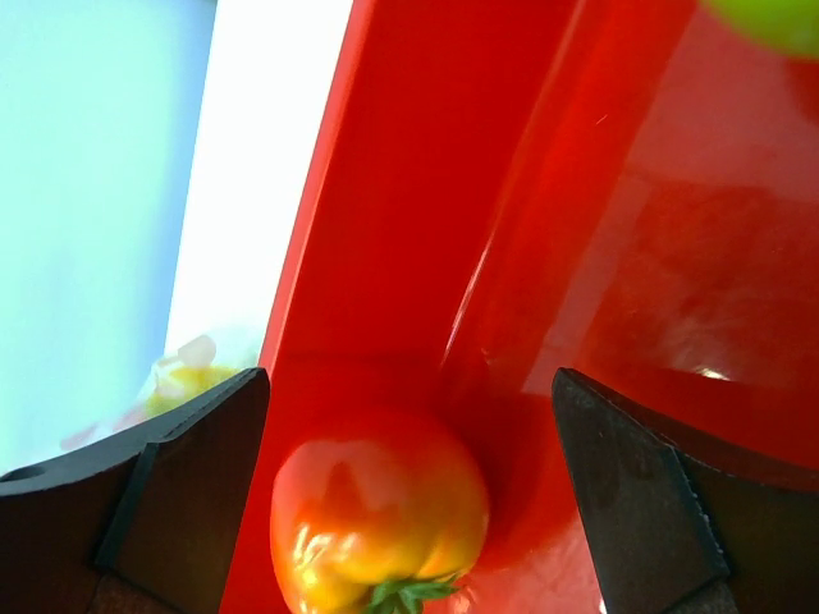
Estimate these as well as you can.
gap between jaw tips and the green apple seen at (x=781, y=24)?
Around 0.13 meters, I'd say.
